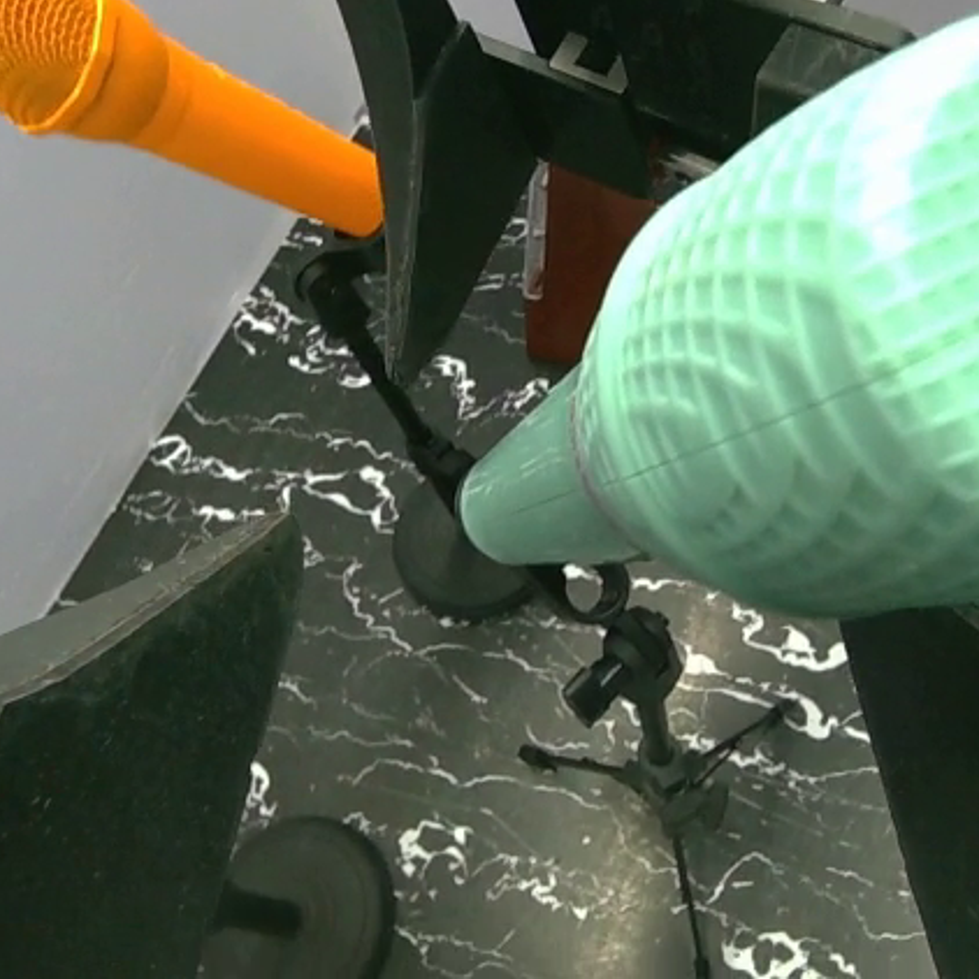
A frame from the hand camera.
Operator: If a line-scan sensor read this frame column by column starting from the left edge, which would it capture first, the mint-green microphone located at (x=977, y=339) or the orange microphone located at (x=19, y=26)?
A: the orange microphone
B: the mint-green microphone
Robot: A
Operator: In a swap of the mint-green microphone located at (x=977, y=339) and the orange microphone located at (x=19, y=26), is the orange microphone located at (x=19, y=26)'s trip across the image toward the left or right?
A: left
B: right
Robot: B
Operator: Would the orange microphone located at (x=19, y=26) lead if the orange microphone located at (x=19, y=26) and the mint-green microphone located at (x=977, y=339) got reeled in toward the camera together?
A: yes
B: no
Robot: B
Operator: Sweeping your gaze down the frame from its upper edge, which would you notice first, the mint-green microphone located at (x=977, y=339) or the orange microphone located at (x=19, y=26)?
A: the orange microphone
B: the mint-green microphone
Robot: A
